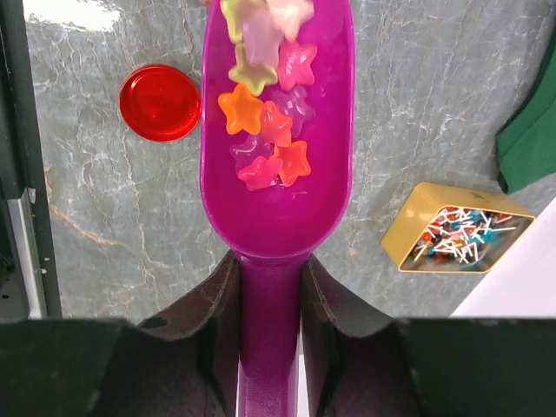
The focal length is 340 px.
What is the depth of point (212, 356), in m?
0.07
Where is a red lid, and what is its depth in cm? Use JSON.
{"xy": [159, 97], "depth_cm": 28.1}
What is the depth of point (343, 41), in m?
0.11
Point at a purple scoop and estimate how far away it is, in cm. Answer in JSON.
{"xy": [274, 225], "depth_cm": 11.6}
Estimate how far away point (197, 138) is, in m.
0.32
